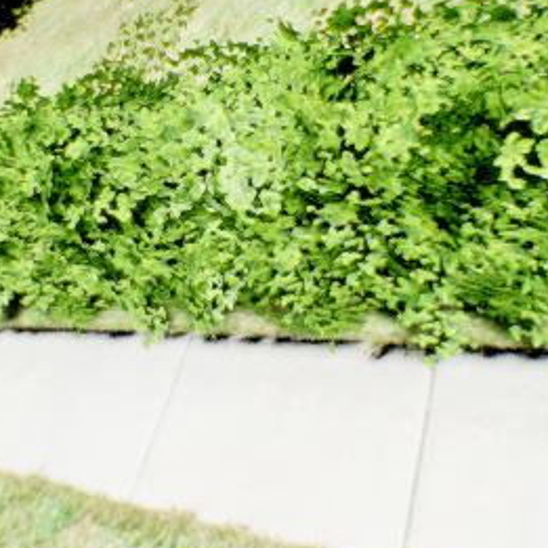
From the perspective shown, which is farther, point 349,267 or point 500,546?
point 349,267

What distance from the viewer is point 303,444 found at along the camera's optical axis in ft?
13.3

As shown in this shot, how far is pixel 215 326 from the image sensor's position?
175 inches

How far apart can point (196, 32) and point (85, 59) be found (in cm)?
214

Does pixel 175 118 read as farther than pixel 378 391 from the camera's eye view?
No

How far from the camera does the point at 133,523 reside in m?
4.26

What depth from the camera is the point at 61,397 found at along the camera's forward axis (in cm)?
520

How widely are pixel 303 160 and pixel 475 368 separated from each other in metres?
1.55

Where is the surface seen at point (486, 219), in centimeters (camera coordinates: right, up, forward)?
(90, 26, 298)

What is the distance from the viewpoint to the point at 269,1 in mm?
7758

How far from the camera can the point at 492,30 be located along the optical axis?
2852mm

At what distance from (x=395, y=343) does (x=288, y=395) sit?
73cm

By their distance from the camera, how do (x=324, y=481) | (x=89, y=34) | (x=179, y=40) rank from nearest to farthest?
(x=324, y=481), (x=179, y=40), (x=89, y=34)

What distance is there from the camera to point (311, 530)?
148 inches

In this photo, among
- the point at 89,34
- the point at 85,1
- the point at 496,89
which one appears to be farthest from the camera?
the point at 85,1

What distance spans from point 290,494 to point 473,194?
1.96 metres

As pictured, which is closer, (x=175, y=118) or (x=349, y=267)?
(x=175, y=118)

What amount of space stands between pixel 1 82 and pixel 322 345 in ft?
27.8

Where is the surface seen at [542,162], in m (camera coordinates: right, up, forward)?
(0.95, 0.42, 2.46)

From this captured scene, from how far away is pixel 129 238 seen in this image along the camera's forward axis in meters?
4.04

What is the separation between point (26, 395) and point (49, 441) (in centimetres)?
59

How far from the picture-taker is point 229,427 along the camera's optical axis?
14.3ft

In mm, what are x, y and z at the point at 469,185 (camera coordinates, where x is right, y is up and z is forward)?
(866, 419, 3077)
